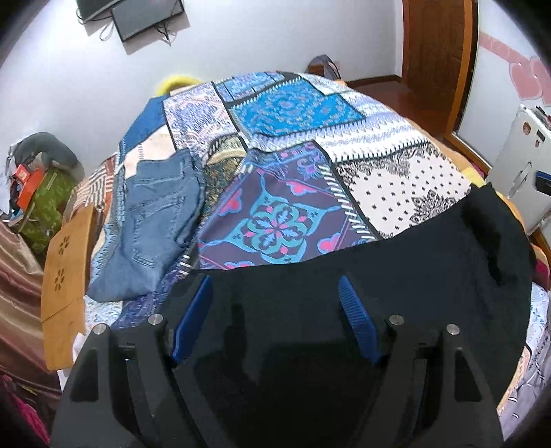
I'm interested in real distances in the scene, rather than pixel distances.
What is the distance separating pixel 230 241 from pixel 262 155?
14.8cm

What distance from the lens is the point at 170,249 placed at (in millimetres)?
241

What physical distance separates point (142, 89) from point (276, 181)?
132.9cm

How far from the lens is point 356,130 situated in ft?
1.13

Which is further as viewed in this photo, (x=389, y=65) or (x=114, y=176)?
(x=389, y=65)

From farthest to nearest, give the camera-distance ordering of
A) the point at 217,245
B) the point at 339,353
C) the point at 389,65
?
the point at 389,65
the point at 217,245
the point at 339,353

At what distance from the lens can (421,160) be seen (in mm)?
283

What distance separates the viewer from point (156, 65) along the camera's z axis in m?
0.87

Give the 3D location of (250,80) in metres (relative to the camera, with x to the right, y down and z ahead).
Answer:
(-0.081, -0.440, 0.544)

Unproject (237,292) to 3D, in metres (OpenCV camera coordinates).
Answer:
(-0.031, 0.056, 0.161)

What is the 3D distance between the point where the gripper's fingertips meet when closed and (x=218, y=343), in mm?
68

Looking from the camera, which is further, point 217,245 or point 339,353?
point 217,245

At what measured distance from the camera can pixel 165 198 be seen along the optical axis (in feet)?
1.20

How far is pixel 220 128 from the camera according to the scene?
0.47 m

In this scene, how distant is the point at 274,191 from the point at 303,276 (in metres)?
0.14

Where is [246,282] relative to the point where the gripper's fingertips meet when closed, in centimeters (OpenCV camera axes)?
(-2.4, 1.3, 3.5)

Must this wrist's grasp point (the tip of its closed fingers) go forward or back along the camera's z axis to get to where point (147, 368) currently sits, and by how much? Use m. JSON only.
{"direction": "back", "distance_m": 0.086}

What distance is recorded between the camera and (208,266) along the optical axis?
0.685ft

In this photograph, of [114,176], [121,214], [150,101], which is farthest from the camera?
[150,101]

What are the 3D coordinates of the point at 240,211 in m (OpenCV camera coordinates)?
(-0.043, -0.013, 0.252)

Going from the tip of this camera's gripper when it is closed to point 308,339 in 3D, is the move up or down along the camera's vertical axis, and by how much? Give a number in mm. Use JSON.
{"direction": "down", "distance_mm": 46}

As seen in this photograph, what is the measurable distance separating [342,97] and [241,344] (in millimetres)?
502

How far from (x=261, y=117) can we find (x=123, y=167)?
416 millimetres

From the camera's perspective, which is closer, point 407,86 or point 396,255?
point 396,255

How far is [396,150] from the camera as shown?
0.30 metres

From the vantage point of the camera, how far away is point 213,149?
1.336 feet

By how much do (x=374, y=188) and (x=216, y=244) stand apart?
217mm
